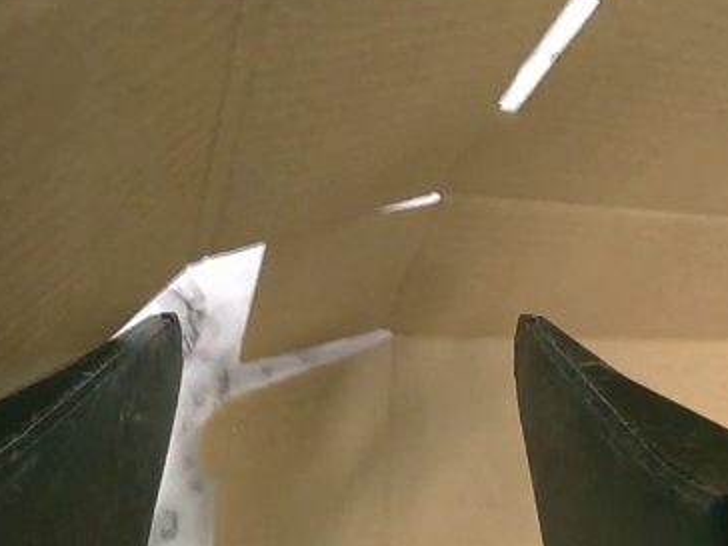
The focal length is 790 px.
1. Camera distance of the cardboard @ <595, 151>?
~15.3 cm
2. Work out how far the point at <565, 421> is from the camera's viewpoint.
~11.4 cm
3. Depth reading at the point at <345, 89>?
~12.0 cm
4. Give me the depth of the point at <617, 287>.
~20.4 cm
5. Report the depth value at the point at <619, 187>.
~16.6 cm
6. The point at <597, 203> vs the point at <125, 539>: how much deeper into the scene is the first?
~5.1 cm
7. How far away from the viewer does the point at <567, 245> sit?
~18.5 cm
